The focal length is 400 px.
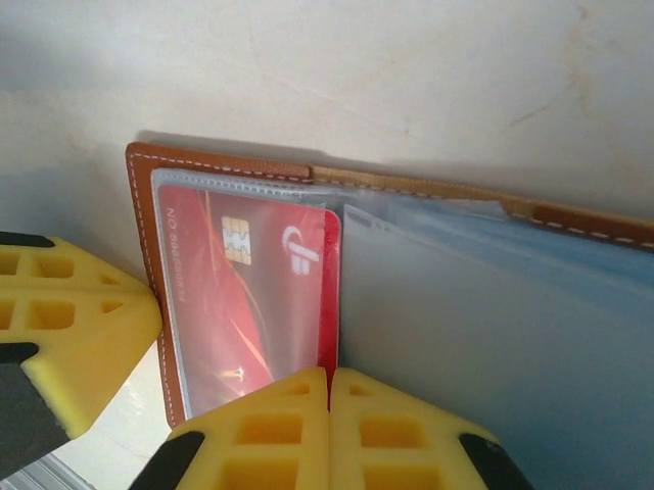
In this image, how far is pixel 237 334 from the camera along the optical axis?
111 mm

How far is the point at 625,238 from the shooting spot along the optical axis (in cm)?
6.5

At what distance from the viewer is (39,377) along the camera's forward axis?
0.304ft

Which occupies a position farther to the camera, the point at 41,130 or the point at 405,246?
the point at 41,130

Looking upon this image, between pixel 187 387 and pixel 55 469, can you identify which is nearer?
pixel 187 387

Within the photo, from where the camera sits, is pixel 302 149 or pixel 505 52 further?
pixel 302 149

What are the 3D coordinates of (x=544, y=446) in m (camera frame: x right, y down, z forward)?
(0.046, 0.043, 0.084)

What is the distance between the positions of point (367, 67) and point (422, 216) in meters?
0.03

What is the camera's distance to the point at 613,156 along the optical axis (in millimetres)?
64

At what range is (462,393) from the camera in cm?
8.9

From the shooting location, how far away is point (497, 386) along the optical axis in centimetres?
8.4

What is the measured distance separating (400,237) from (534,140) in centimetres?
3.0

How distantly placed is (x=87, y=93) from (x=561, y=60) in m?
0.12

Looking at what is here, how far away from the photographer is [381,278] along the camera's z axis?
88mm

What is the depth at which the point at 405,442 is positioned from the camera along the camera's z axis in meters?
0.07

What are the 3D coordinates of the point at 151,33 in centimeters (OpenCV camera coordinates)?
(-4.2, -5.1, 9.6)

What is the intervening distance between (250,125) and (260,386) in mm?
71

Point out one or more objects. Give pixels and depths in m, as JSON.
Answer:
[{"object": "card holder", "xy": [139, 204], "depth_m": 0.112}, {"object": "red card", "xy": [245, 295], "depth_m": 0.104}]
